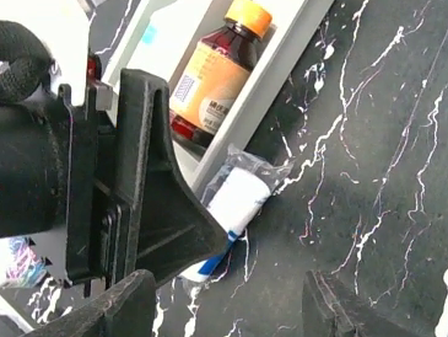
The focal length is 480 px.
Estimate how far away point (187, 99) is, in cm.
31.9
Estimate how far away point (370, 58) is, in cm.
29.6
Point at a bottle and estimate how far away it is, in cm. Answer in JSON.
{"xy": [224, 59], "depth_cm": 31.2}
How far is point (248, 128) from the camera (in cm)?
33.4
